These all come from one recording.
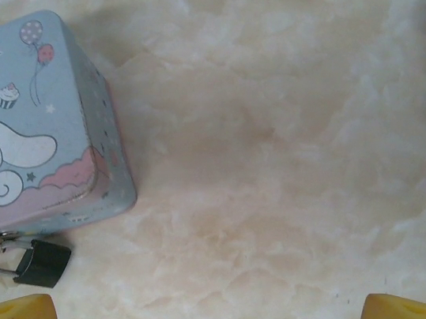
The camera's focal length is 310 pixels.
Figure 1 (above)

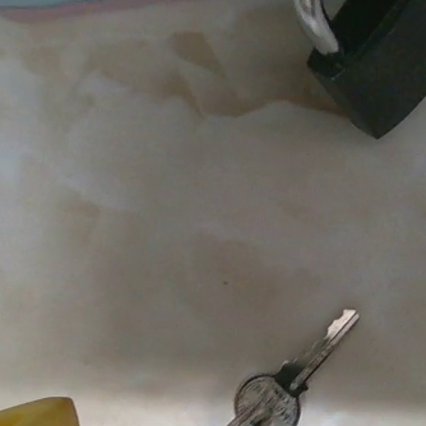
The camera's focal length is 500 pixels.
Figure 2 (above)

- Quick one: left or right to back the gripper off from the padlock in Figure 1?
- right
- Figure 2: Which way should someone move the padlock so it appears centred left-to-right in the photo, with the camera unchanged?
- left
